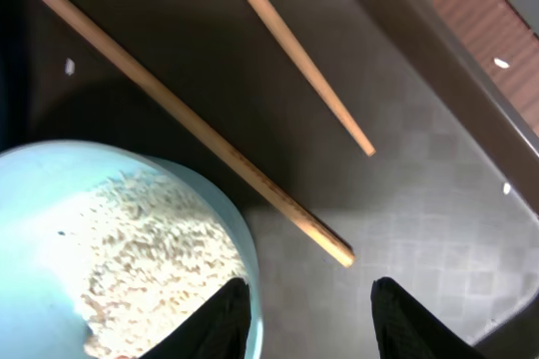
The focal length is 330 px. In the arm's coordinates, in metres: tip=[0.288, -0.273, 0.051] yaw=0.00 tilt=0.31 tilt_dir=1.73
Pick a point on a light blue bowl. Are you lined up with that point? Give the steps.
Light blue bowl: pixel (47, 171)
Going straight down, the gripper lands at: (311, 237)
Gap right in the image ≈ -0.097 m
Gap up in the image ≈ 0.032 m
Image right, in the arm's axes = (cos(yaw), sin(yaw)) = (cos(0.00), sin(0.00)) = (1.000, 0.000)
Image up, in the arm's axes = (-sin(yaw), cos(yaw)) = (0.000, 1.000)
Move = gap right × image right + gap up × image up = -0.097 × (1.000, 0.000) + 0.032 × (0.000, 1.000) = (-0.097, 0.032) m
New position = tip + move = (0.288, -0.273) + (-0.097, 0.032) = (0.191, -0.241) m
Length of the move = √((-0.097)² + 0.032²) = 0.102 m
Lined up (within 0.02 m)? 0.102 ≥ 0.02, so no
